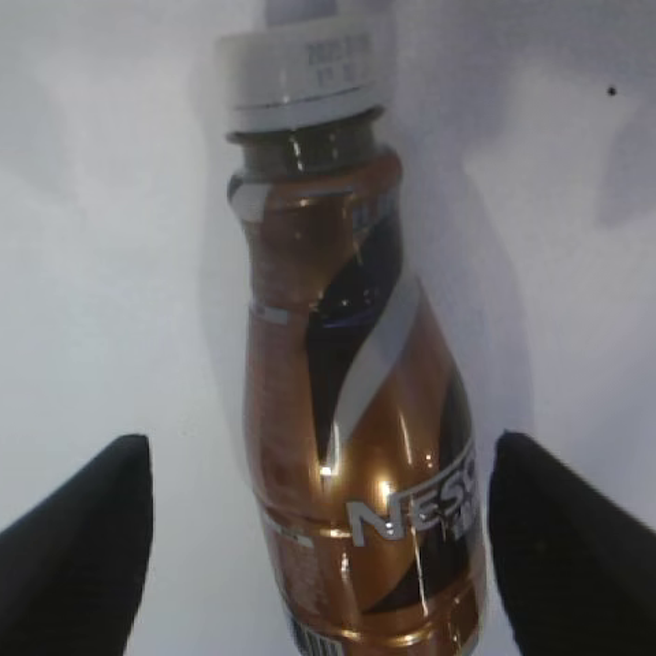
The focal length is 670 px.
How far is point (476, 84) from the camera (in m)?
0.158
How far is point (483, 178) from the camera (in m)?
0.169
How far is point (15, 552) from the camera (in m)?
0.080
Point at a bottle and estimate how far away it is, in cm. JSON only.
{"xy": [358, 431], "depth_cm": 14.2}
